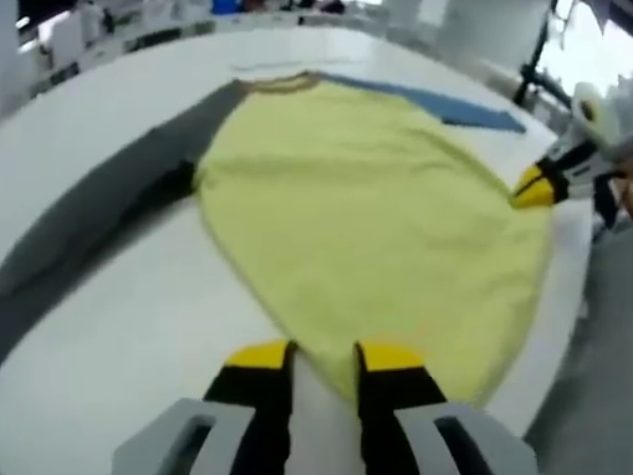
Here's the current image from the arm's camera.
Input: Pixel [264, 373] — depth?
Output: approx. 8.2 centimeters
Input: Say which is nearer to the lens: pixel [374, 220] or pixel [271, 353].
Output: pixel [271, 353]
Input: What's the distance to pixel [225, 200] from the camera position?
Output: approx. 17.3 centimeters
